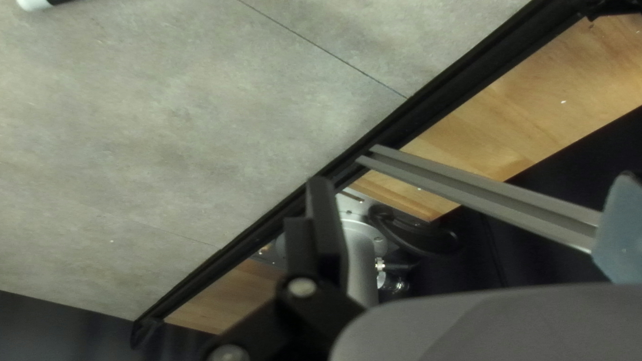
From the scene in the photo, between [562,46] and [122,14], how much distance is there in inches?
11.55

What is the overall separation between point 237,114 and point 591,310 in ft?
1.10

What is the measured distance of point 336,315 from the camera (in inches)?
3.86

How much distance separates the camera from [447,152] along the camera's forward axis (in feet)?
1.41

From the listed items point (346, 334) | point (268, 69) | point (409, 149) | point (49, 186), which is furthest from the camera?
point (49, 186)

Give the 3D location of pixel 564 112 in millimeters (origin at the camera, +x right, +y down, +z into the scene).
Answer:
(188, -53, 391)

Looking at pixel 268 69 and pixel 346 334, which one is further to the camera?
pixel 268 69

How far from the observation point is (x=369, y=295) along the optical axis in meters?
0.50

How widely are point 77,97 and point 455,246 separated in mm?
393

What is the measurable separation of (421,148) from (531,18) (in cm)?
14.7

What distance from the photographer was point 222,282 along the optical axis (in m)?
0.64

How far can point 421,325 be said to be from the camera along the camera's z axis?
3.06 inches

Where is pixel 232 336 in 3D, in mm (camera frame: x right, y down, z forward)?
(-18, 32, 99)

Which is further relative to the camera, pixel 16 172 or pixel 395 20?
pixel 16 172

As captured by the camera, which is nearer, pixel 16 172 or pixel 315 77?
pixel 315 77

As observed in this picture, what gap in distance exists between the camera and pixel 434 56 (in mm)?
342

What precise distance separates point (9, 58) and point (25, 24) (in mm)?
39

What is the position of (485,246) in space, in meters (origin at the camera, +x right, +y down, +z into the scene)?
(0.185, 0.074, 0.561)

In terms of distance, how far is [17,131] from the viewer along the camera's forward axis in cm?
40.5

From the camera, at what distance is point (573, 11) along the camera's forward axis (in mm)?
291

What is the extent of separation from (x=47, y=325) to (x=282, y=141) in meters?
0.53

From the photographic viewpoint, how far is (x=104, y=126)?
1.314 feet

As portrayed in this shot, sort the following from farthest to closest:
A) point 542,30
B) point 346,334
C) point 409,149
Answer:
point 409,149, point 542,30, point 346,334
